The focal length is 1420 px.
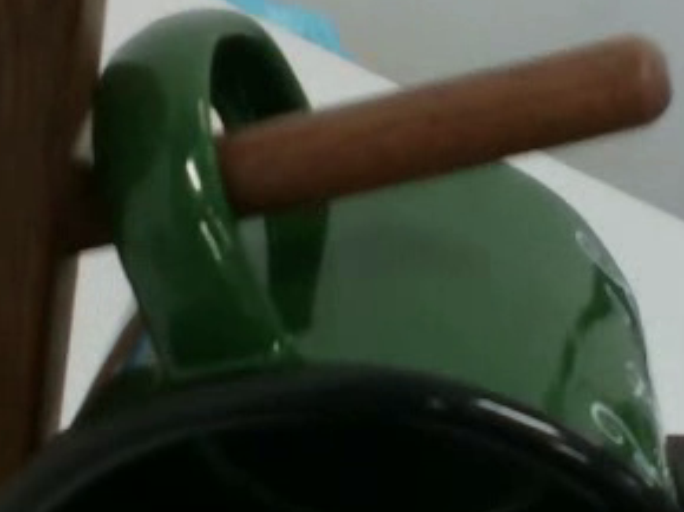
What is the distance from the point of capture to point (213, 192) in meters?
0.145

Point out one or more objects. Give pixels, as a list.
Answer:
- dark green mug (463, 296)

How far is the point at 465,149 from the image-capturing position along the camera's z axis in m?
0.138

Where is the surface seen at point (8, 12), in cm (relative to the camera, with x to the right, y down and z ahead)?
(-3.0, -2.2, 13.3)

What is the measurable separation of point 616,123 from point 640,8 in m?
0.925

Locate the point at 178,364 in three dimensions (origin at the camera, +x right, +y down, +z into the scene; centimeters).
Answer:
(-1.6, 1.1, 14.1)

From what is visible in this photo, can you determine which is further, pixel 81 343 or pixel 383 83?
pixel 383 83

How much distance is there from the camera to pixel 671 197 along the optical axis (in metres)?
1.116

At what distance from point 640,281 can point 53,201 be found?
488 mm

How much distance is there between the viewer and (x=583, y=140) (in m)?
0.138

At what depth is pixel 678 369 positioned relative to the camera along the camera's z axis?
0.566 m

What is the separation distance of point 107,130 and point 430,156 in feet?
0.118

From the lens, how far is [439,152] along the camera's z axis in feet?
0.456

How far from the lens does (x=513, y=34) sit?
106.7cm

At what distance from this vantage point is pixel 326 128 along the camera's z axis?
0.466ft

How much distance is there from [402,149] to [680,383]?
44.4 centimetres

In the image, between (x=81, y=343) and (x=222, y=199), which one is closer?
(x=222, y=199)

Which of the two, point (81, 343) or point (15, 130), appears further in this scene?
point (81, 343)
